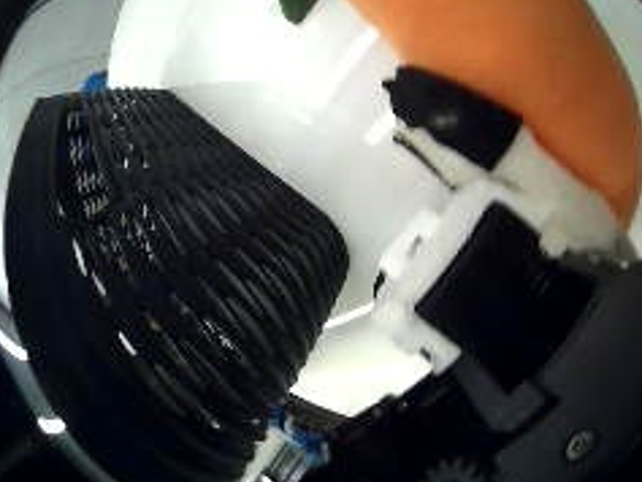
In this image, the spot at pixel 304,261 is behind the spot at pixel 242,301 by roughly 24mm.
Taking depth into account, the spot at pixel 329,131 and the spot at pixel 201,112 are 110mm apart.
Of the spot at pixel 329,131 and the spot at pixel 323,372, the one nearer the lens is the spot at pixel 329,131.
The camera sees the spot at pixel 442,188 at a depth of 77mm.
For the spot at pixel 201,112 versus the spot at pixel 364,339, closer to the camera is the spot at pixel 201,112.
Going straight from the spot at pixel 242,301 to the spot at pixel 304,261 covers 31mm.
